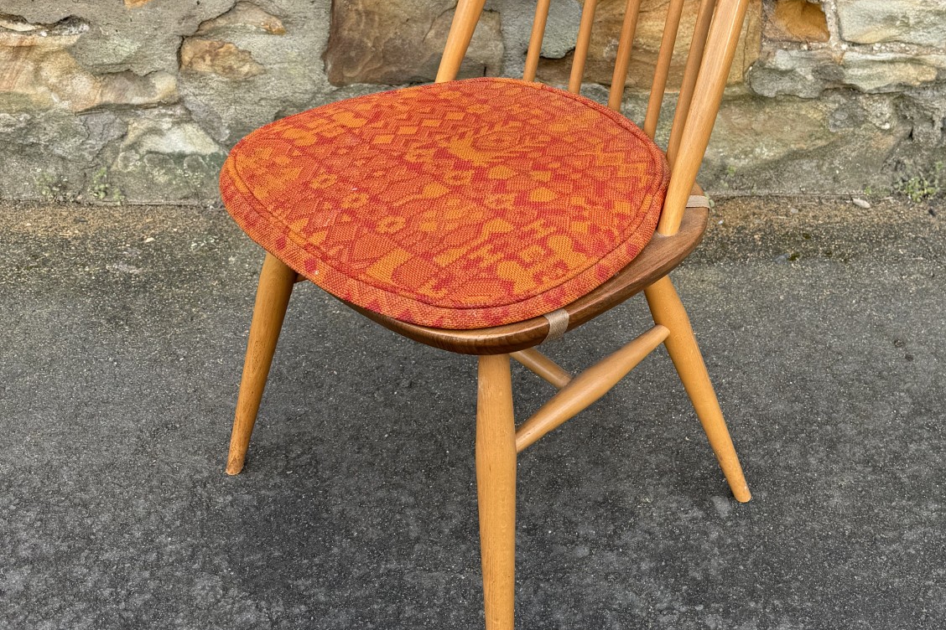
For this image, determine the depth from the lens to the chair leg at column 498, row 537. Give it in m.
Around 1.25 meters.
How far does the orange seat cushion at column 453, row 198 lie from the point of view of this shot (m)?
Its depth is about 1.27 meters.
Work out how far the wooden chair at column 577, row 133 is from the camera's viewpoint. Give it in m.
Around 1.41 meters.
